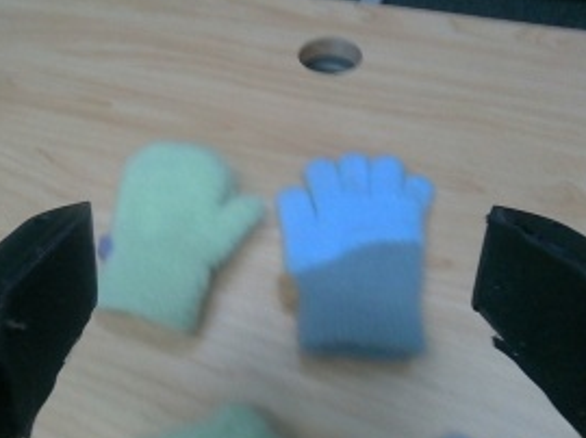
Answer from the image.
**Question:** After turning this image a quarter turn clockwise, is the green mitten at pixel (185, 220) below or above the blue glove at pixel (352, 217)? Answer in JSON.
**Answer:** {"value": "above"}

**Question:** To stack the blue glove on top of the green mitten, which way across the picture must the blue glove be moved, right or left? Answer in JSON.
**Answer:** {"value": "left"}

